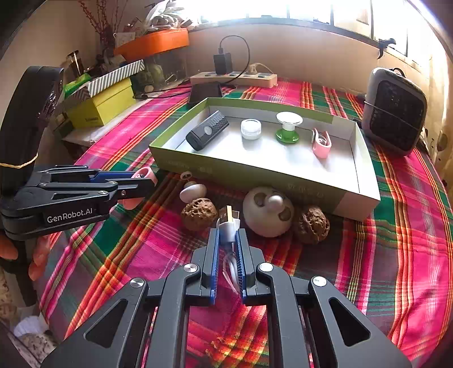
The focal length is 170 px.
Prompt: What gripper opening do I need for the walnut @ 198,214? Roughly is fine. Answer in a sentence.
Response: I'd estimate 3 cm.

